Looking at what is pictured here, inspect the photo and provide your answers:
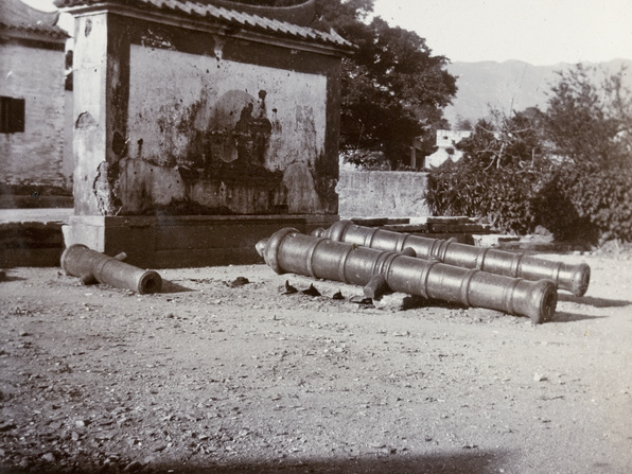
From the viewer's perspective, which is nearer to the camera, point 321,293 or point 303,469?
point 303,469

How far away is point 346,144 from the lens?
1442 inches

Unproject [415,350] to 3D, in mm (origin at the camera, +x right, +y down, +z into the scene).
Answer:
(786, 900, 5586)

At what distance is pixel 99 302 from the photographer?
22.5 ft

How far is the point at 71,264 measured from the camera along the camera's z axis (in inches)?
325

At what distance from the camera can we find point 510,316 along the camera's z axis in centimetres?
727

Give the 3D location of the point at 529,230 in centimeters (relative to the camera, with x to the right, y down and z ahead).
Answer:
(506, -15, 1669)

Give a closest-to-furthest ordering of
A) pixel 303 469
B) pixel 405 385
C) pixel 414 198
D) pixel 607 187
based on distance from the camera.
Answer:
pixel 303 469, pixel 405 385, pixel 607 187, pixel 414 198

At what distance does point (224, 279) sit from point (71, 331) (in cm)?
357

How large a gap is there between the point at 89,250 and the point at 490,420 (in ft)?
19.4

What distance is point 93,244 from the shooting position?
9.16m

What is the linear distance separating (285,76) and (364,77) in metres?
25.7

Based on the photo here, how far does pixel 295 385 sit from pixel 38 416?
1.51 meters

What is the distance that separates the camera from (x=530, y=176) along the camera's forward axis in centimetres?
1725

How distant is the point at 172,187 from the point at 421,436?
7.14m

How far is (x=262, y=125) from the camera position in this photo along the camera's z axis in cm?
1115

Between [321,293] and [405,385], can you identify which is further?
[321,293]

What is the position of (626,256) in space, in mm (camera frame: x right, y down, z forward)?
(6631, 408, 15063)

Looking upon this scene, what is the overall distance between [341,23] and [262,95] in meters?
28.3

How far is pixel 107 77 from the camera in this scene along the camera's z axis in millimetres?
9164

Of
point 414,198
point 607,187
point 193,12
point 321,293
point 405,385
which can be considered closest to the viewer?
point 405,385

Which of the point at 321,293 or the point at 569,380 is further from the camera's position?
the point at 321,293

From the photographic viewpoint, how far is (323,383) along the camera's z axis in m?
4.46
